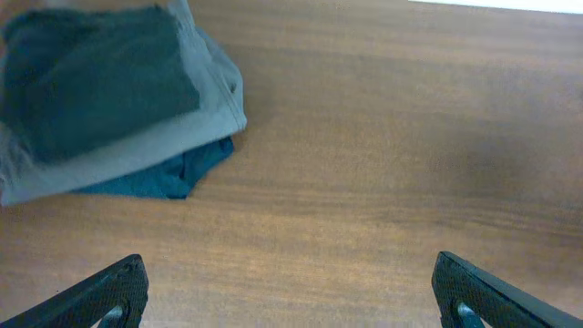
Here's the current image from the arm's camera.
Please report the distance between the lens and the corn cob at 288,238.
can't see any corn cob
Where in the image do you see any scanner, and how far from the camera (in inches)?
not in the image
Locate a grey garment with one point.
214,95
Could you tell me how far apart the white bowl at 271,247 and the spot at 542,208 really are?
not visible
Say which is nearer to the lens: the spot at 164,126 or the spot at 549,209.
the spot at 164,126
